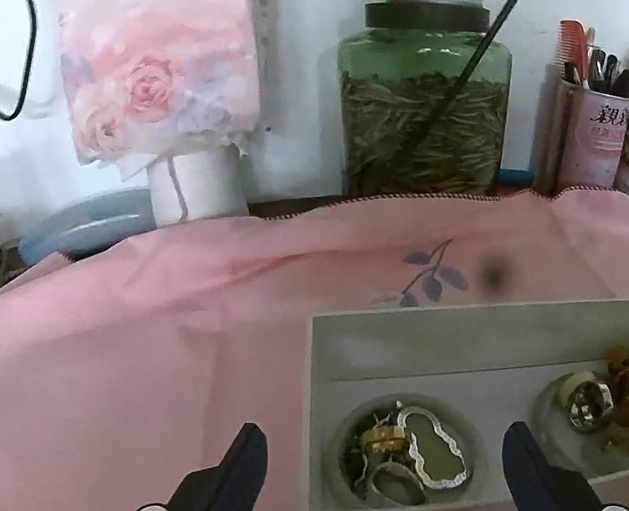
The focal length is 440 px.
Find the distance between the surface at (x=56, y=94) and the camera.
About 32.9 centimetres.
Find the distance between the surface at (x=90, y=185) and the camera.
About 38.4 centimetres.
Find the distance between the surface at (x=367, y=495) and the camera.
About 15.0 centimetres.
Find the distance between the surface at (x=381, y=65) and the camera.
About 26.1 centimetres.
